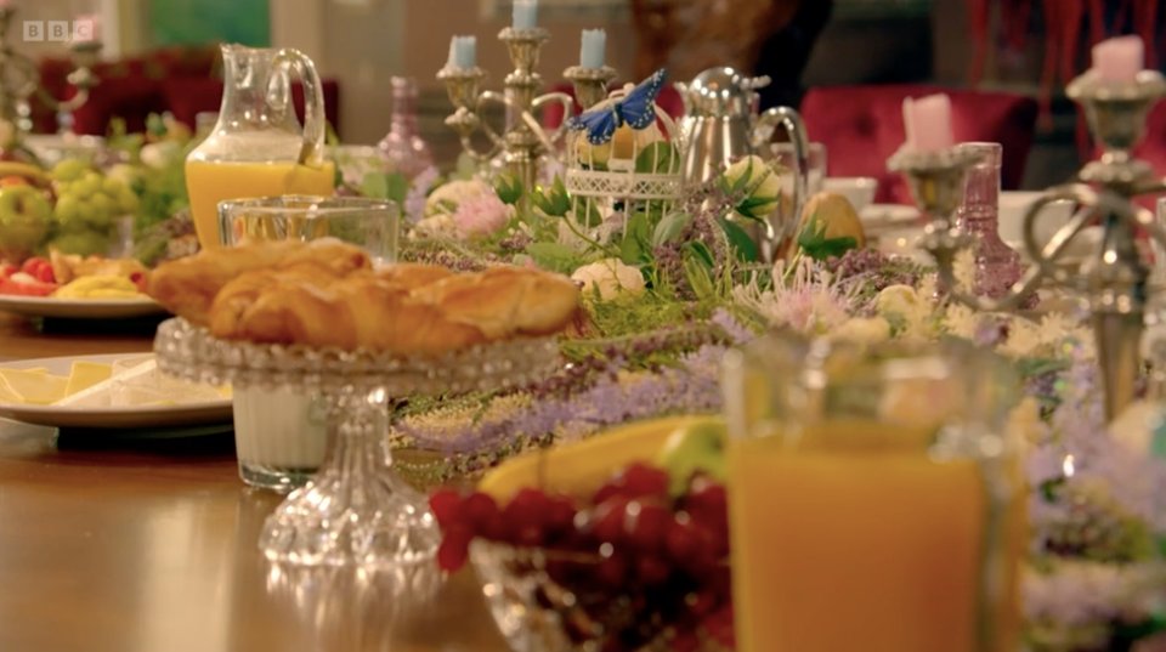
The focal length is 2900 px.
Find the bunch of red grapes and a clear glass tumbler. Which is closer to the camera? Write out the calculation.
Bunch of red grapes: pixel (615, 556), depth ~ 132.5 cm
Clear glass tumbler: pixel (287, 412), depth ~ 176.2 cm
Comparison: 132.5 < 176.2
Closer: bunch of red grapes
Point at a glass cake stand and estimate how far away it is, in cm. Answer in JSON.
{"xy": [355, 431], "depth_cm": 161.5}
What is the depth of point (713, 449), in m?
1.376
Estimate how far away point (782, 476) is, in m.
1.200
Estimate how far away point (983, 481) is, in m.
1.200
